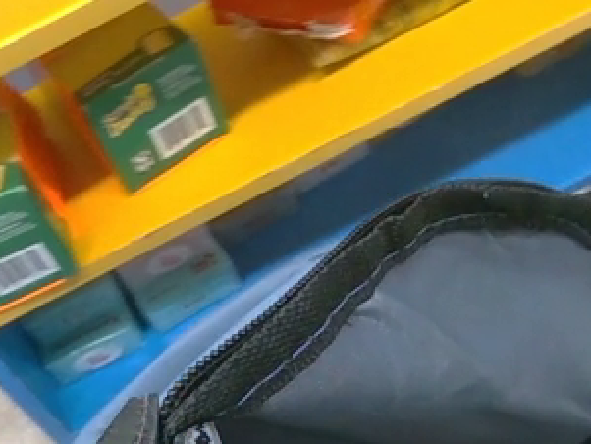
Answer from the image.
Query: Give me the depth of pixel (405, 327).
Result: Pixel (405, 327) sits about 173 millimetres away.
Query: How far away from the viewer does pixel (427, 75) sit?
Result: Roughly 445 millimetres from the viewpoint.
Query: So how much further back is pixel (69, 99) than pixel (14, 0), then?
Result: 69 millimetres behind.
Query: camera to pixel (354, 417) distance pls
Result: I'd say 167 millimetres.
Query: When you look at this photo, can you tell me which of the two, pixel (93, 211) or pixel (429, 160), is positioned farther away from the camera that took it?
Result: Pixel (429, 160), I'd say.
Query: So how far is pixel (14, 0) from pixel (427, 75)?
Result: ~224 millimetres
Query: What is the true 3D distance from pixel (405, 327) to pixel (69, 99)?
Result: Best guess: 298 millimetres.
